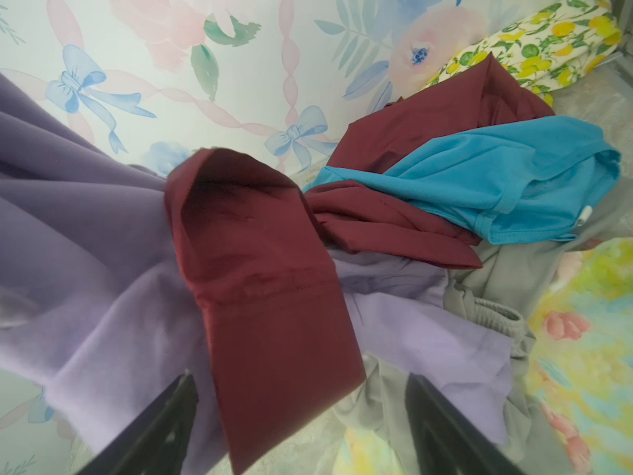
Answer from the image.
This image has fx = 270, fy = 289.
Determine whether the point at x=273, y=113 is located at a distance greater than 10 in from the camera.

Yes.

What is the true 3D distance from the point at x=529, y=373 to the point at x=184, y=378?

13 in.

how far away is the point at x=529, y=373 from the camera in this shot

11 in.

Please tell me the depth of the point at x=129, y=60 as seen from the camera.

17 in.

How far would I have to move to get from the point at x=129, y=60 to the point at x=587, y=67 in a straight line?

27 in.

